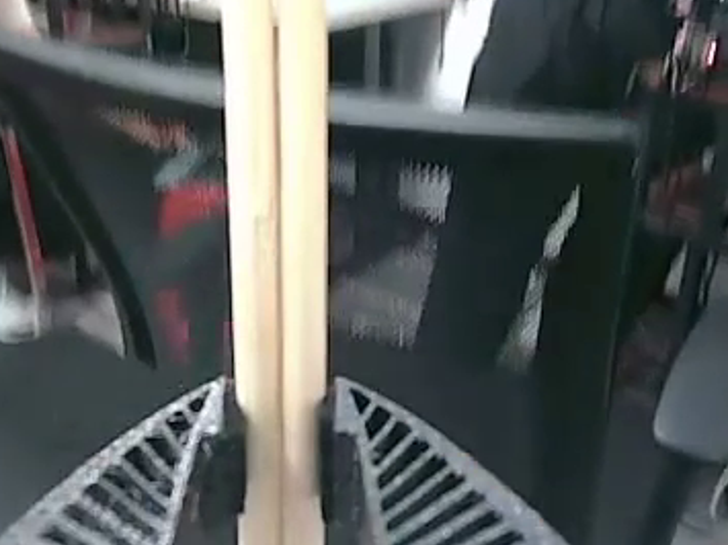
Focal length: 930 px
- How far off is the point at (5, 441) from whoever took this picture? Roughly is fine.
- Approx. 55 cm
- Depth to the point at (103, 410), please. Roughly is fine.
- Approx. 58 cm
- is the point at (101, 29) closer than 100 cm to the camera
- Nope
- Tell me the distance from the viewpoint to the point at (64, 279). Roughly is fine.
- Approx. 194 cm
